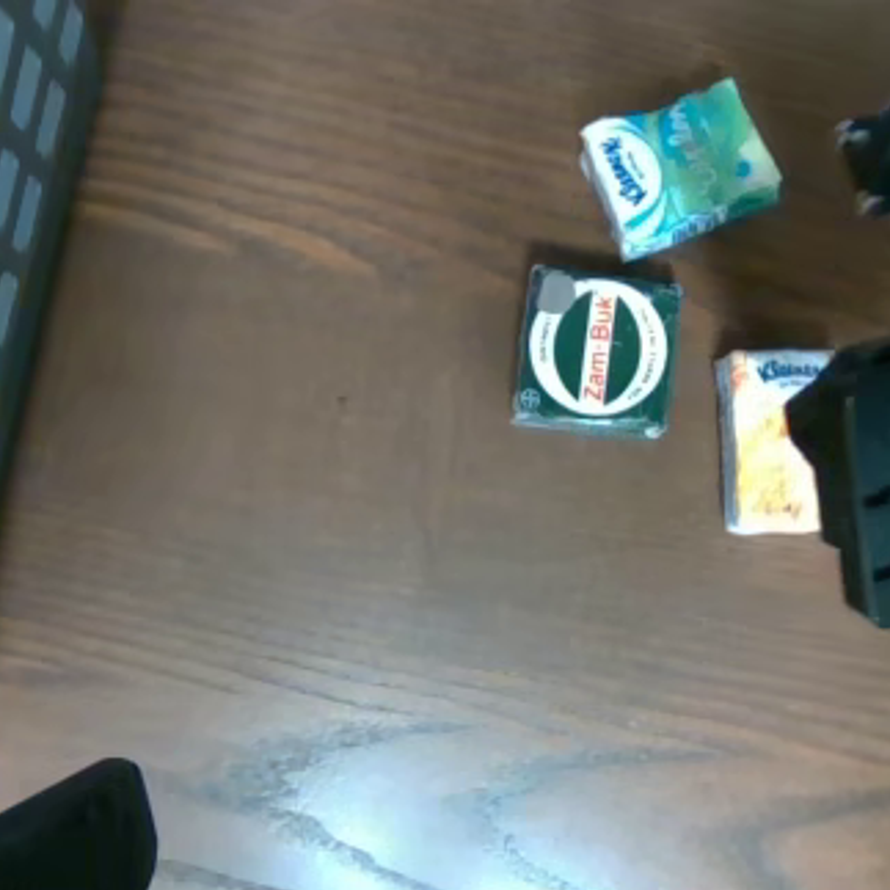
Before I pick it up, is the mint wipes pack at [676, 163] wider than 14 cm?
no

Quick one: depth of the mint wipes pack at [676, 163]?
35.8 cm

